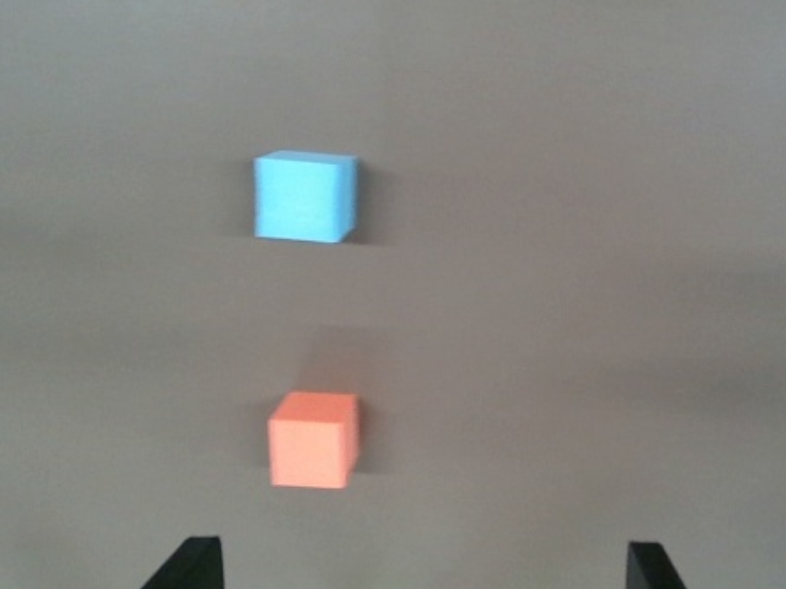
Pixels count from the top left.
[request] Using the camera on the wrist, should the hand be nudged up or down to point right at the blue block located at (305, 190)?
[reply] up
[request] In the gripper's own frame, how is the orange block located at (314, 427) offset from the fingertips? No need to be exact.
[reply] left: 12 cm, down: 9 cm, forward: 40 cm
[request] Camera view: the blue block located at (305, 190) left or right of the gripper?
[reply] left
